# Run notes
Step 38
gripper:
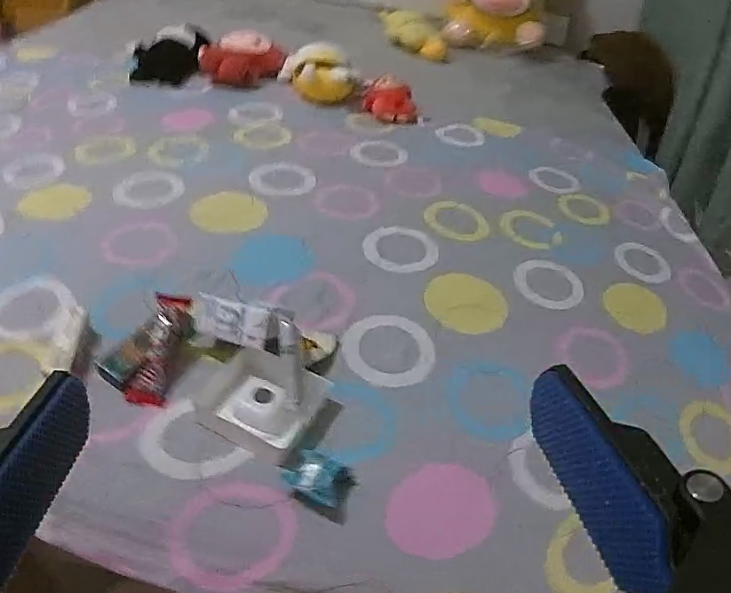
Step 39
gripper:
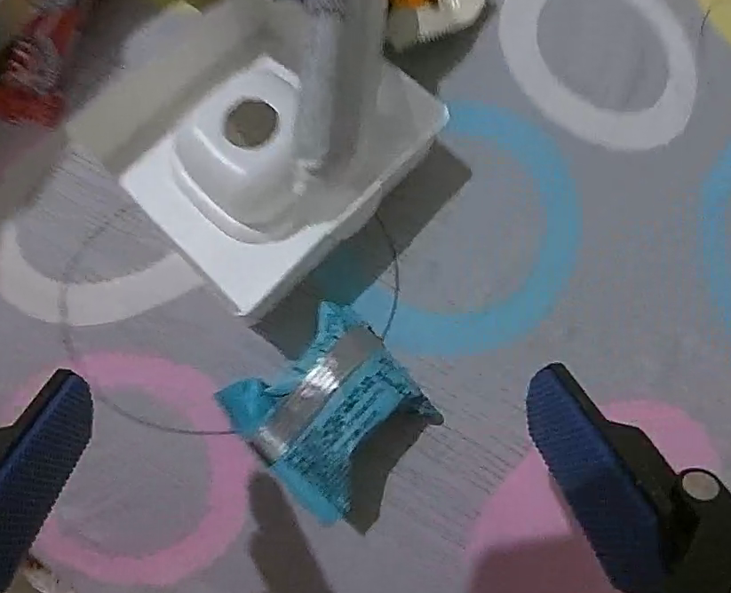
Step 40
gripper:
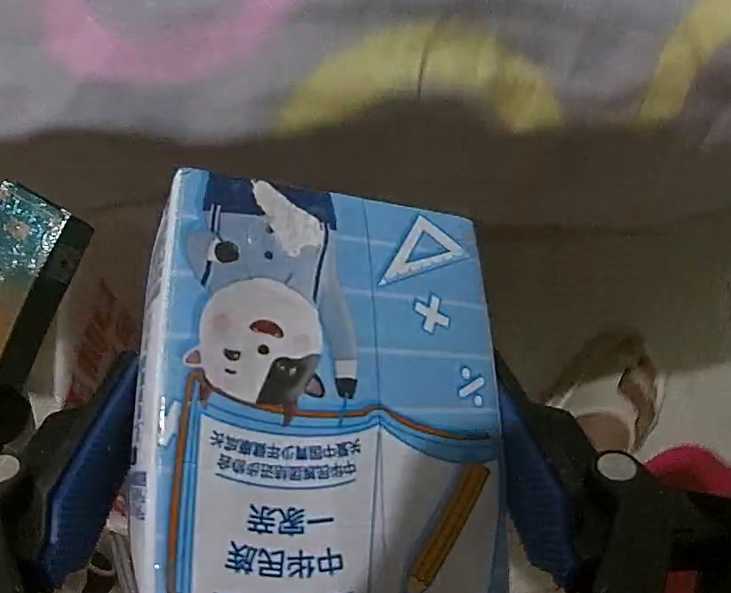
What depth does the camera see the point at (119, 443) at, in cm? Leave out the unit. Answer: 9.1
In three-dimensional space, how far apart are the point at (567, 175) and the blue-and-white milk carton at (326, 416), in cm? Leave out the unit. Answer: 14.3
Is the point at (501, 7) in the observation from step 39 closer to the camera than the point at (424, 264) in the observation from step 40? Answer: nope
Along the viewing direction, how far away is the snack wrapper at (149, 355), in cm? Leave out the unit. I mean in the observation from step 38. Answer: 49.7
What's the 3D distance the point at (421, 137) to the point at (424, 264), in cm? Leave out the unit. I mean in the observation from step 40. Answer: 6.5
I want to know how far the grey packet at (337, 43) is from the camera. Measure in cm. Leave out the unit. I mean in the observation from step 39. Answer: 14.8
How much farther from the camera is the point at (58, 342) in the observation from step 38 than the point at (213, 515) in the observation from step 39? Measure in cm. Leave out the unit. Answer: 33.4
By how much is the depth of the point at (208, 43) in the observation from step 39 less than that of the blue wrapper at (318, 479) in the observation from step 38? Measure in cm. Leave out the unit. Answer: 24.4
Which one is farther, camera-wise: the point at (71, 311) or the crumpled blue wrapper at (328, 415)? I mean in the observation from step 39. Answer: point at (71, 311)
